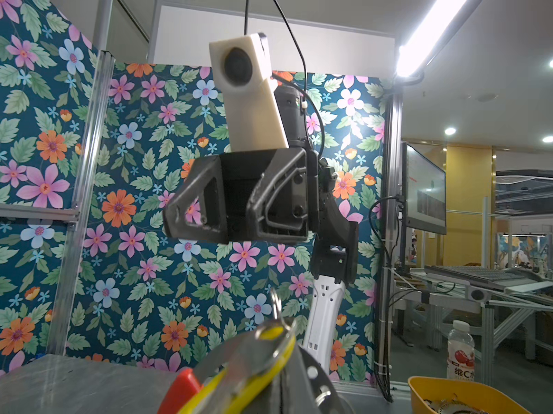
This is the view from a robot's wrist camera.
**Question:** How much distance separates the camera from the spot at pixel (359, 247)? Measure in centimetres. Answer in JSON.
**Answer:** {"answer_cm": 73.1}

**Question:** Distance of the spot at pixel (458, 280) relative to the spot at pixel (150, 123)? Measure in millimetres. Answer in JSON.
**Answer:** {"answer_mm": 978}

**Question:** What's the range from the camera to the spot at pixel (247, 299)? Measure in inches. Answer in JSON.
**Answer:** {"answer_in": 29.4}

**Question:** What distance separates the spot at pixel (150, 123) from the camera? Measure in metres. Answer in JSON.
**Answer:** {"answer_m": 0.822}

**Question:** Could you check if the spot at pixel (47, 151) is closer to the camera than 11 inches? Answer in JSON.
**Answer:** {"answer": false}

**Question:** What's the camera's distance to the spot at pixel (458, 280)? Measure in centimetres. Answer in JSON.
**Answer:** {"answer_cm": 46.8}

